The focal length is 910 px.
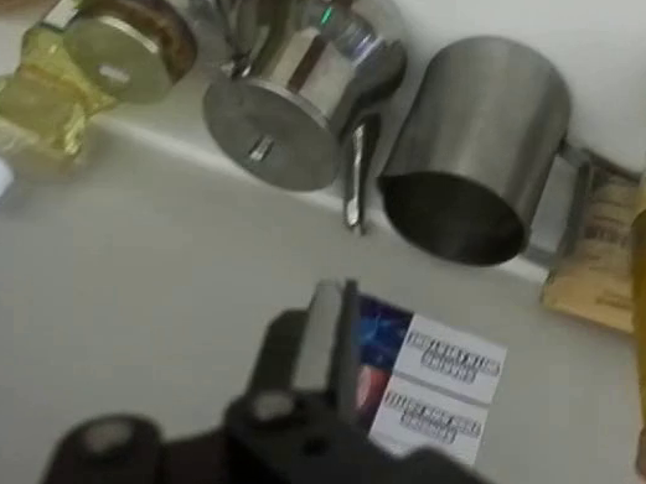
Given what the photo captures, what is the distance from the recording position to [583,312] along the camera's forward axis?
599 mm

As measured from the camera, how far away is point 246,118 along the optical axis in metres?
0.58

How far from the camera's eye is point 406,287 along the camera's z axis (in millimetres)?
637

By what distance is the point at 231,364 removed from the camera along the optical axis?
60.4cm

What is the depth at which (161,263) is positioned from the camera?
64.5 cm

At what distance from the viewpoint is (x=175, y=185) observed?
2.240 ft

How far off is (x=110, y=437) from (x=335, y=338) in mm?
39

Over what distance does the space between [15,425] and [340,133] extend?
266mm

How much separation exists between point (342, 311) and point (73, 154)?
0.53 metres

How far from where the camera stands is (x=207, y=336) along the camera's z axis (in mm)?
615

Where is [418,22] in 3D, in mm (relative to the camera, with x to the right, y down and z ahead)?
(67, -154, 628)

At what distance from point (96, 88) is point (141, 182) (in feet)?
0.25

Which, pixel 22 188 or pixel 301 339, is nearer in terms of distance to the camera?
pixel 301 339

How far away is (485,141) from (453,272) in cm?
11.4

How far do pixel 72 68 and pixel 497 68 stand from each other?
0.29m

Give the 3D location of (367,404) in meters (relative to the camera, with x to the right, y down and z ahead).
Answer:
(0.030, 0.104, 0.588)

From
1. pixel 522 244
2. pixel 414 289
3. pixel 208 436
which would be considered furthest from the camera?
pixel 414 289

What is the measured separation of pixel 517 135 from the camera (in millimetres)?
580

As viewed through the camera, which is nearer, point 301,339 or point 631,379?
point 301,339

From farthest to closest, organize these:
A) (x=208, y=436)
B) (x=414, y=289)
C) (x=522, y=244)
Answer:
(x=414, y=289) → (x=522, y=244) → (x=208, y=436)

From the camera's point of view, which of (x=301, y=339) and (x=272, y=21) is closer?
(x=301, y=339)

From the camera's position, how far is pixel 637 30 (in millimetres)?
557

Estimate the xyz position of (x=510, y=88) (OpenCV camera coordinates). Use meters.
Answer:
(0.125, -0.103, 0.594)
